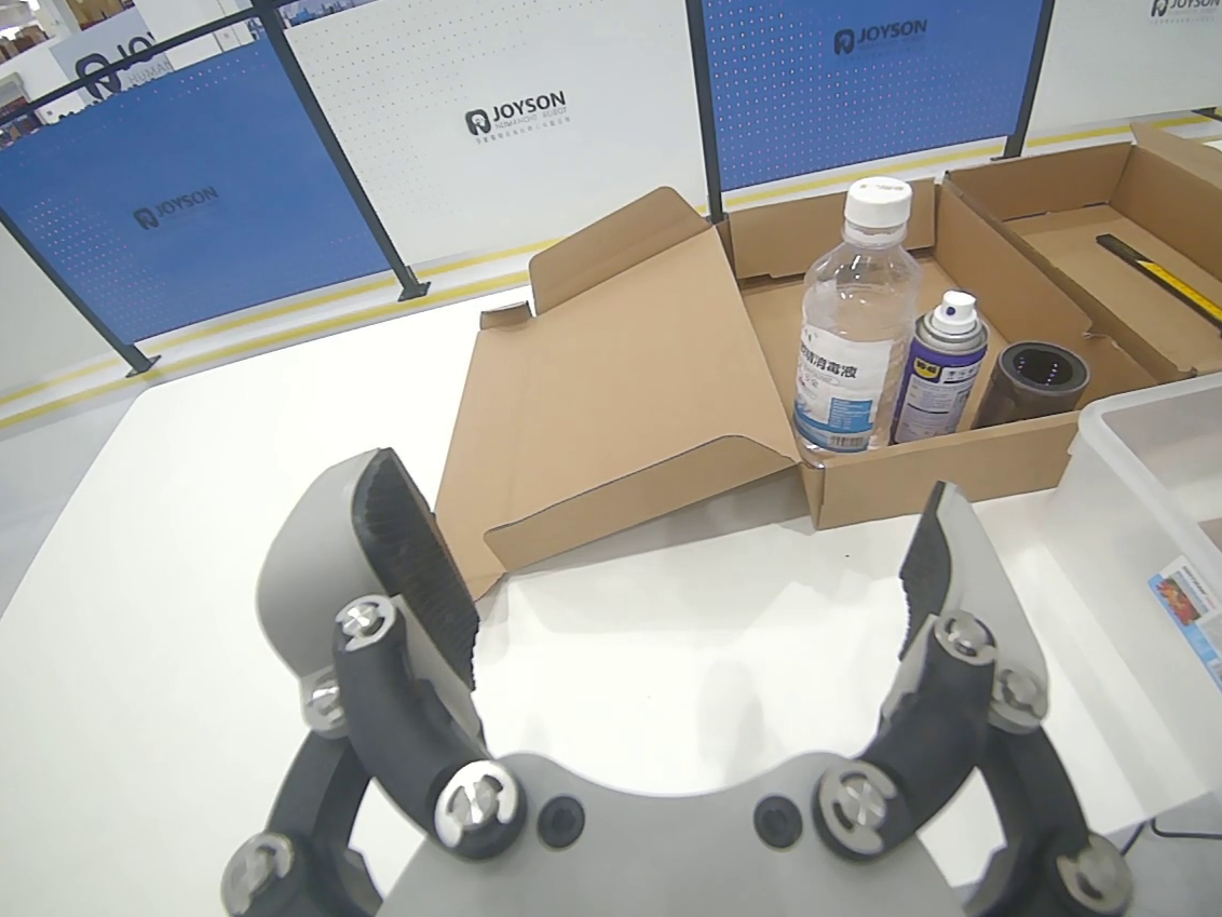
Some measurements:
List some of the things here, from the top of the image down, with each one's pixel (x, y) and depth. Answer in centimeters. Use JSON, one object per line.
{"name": "clear plastic bottle", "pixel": [859, 298], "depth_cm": 26.9}
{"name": "blue spray can", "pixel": [949, 345], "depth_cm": 29.6}
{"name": "brown cardboard box", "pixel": [651, 374], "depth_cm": 39.7}
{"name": "dark brown cylinder", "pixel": [1029, 379], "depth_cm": 31.9}

